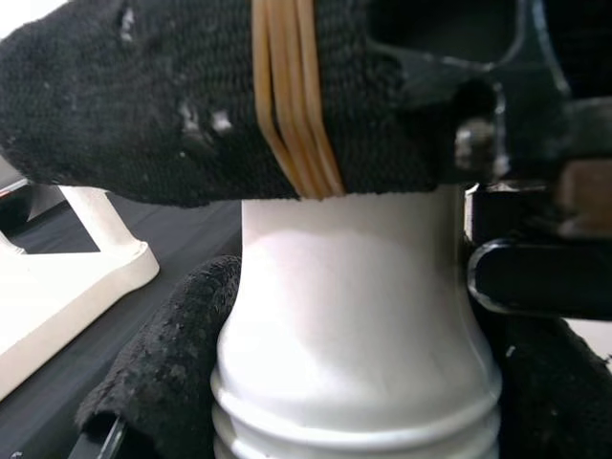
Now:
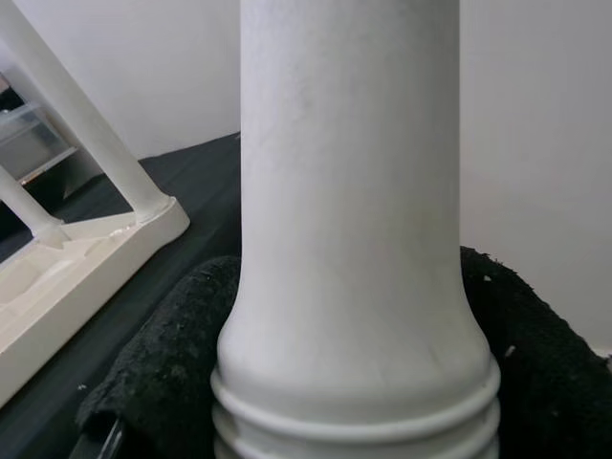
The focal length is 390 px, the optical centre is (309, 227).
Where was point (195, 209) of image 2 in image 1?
[164, 257]
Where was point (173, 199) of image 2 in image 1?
[144, 245]
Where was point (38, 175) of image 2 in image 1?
[3, 195]
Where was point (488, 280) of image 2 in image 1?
on the gripper
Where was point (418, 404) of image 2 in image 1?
moved
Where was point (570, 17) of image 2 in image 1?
hidden
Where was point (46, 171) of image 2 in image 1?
[12, 192]
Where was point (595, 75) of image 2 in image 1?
hidden
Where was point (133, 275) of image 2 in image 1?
[91, 322]
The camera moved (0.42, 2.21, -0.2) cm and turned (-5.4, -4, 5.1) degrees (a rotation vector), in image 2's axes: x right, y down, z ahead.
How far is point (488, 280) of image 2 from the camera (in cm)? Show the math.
Match in image 1: it moves with the camera, so can't triangulate
Depth by eye ≈ 7.0 cm
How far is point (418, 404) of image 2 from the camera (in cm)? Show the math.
Match in image 1: it moved, so can't triangulate
Depth by eye ≈ 5.3 cm
